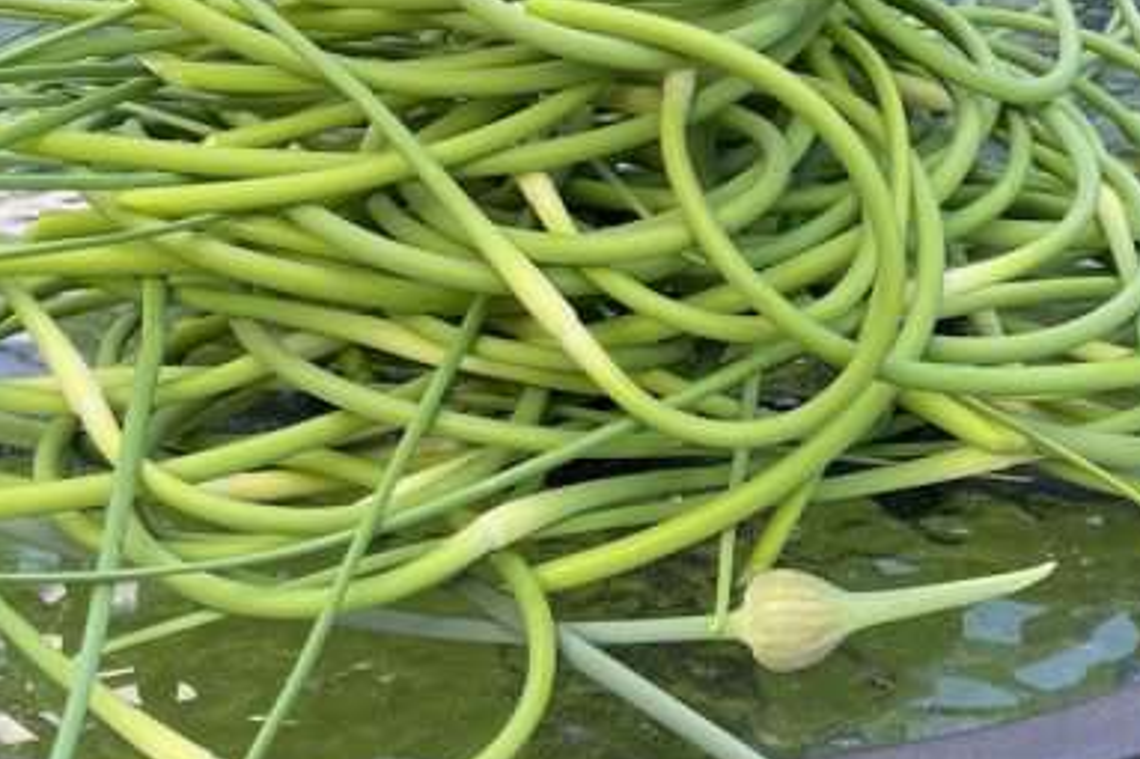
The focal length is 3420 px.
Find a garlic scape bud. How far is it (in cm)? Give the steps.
Pixel: (837, 614)
Edge pixels: (715, 629), (1052, 569)
Size in the image = √((1052 - 715)² + (629 - 569)²) = 342 px
True size ≈ 7.8 cm
Distance = focal length × true size / size in the image = 3420 × 7.8 / 342 = 78.0 cm
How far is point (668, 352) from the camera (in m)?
0.807
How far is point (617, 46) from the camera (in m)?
0.792
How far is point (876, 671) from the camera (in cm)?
80.1
